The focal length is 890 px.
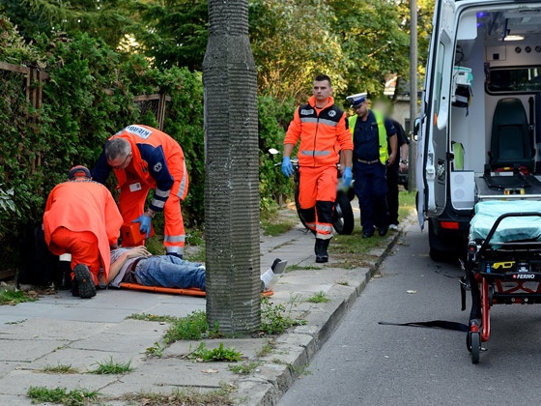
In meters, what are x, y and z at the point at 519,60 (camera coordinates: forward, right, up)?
(11.38, 3.23, 1.85)

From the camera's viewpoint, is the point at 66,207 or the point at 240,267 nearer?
the point at 240,267

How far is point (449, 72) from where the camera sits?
348 inches

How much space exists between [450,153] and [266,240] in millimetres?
3861

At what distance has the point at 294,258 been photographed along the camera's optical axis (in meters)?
10.3

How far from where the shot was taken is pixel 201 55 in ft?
58.4

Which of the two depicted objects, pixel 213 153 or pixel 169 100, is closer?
pixel 213 153

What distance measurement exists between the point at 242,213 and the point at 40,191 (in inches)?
114

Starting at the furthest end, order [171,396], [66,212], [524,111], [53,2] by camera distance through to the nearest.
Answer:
[53,2], [524,111], [66,212], [171,396]

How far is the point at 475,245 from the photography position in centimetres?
570

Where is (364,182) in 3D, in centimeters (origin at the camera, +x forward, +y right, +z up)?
(1207, 129, 28)

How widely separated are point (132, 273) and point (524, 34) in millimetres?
6124

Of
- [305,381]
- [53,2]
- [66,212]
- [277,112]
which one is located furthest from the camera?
[53,2]

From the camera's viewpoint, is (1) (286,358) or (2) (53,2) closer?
(1) (286,358)

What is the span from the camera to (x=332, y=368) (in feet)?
18.5

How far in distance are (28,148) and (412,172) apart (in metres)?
16.5

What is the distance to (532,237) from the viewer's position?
5.55m

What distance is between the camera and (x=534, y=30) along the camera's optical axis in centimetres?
1102

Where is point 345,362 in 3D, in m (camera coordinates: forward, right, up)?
(5.78, 0.49, -1.04)

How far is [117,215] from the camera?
7.88 meters

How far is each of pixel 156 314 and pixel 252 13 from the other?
13073 mm

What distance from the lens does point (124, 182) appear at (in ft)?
28.4

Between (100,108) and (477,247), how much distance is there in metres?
4.83
